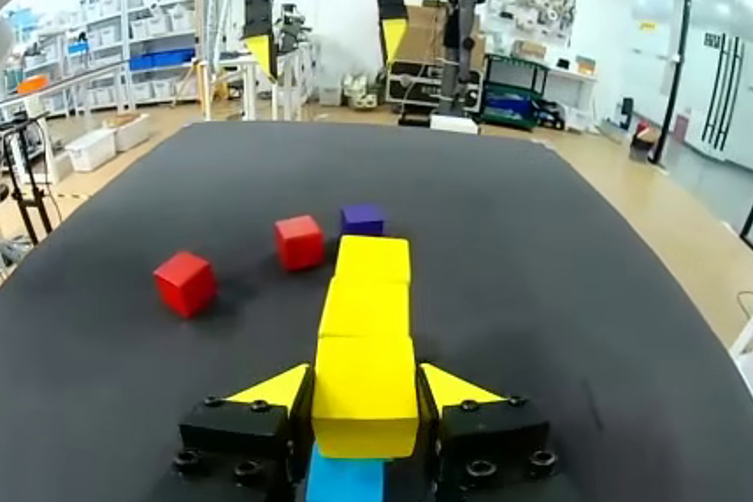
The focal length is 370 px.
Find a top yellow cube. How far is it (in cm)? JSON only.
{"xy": [369, 257], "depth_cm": 15.7}
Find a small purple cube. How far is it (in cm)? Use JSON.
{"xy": [360, 220], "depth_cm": 29.9}
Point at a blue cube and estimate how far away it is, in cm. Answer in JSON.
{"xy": [344, 485], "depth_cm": 12.3}
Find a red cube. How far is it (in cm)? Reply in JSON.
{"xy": [185, 278], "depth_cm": 22.2}
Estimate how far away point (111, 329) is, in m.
0.208
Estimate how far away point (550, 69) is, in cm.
354.1
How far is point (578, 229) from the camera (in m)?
0.371
